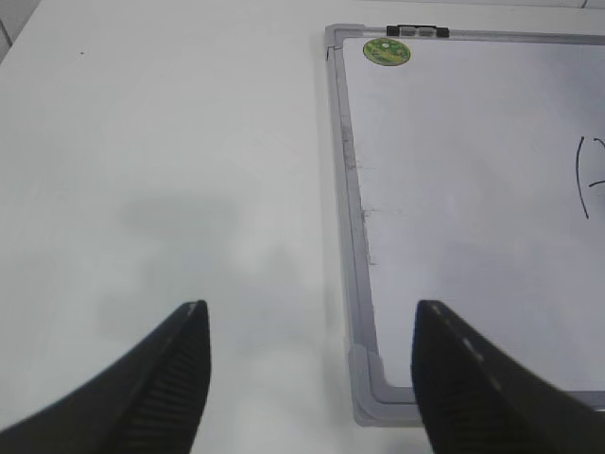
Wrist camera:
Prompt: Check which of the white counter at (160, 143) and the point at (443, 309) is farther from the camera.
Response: The white counter at (160, 143).

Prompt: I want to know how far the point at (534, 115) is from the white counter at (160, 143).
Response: 37.9 centimeters.

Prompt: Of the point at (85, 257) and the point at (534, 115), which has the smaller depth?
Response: The point at (85, 257).

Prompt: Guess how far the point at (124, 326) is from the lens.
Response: 32.4 centimeters.

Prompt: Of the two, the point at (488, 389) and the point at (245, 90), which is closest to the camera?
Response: The point at (488, 389).

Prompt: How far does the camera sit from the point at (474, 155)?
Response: 44.4 centimeters.

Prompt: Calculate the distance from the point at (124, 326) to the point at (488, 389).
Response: 29.5 centimeters.

